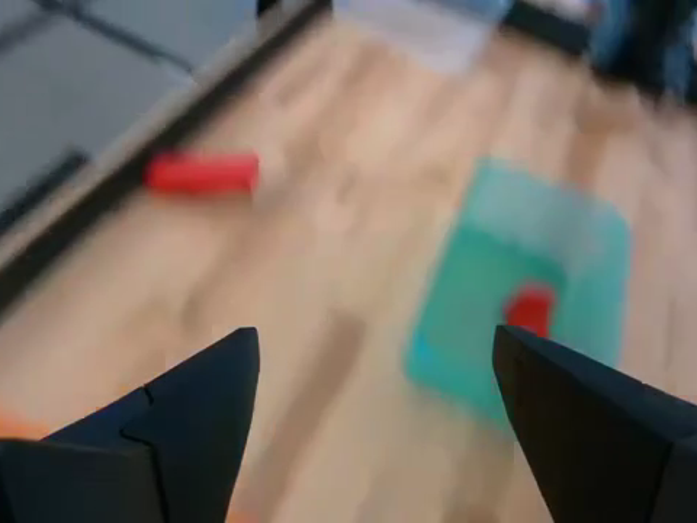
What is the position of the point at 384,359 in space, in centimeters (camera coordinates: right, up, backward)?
(2.6, -7.2, -34.6)

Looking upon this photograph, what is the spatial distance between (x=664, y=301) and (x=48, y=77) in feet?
6.240

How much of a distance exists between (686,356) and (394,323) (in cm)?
24.9

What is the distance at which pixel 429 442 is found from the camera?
0.319 metres

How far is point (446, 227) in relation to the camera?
425 millimetres

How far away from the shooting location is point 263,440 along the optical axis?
300 millimetres

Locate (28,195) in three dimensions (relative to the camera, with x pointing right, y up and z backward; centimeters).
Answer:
(-47.8, 9.8, -68.1)

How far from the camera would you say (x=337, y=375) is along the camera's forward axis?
332 millimetres

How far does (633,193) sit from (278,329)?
39.5 centimetres

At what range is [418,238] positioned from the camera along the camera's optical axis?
0.412m

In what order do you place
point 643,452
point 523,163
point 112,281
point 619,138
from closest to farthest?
point 643,452, point 112,281, point 523,163, point 619,138

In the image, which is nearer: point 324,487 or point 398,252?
point 324,487

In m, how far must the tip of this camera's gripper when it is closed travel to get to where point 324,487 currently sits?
0.220

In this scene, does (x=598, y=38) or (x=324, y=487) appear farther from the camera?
(x=598, y=38)

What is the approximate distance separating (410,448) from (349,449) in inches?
1.64

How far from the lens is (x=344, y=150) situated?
0.453 m

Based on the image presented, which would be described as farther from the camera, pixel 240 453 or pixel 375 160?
pixel 375 160

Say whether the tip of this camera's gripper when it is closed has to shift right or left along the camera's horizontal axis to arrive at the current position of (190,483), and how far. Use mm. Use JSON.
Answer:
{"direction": "left", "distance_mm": 30}

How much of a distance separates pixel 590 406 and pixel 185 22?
2191mm

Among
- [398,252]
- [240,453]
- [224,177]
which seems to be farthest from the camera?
[398,252]

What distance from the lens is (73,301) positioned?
32.5 centimetres

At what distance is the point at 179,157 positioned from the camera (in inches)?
16.18

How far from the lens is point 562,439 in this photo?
0.264 feet

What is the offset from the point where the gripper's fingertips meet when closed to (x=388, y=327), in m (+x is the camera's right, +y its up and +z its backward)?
(0.024, -0.030, -0.250)

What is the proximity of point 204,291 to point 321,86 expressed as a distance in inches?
10.53

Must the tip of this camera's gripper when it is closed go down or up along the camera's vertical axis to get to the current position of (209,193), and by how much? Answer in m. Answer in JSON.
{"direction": "up", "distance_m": 0.078}

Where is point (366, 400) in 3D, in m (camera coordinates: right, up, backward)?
(0.012, -0.097, -0.327)
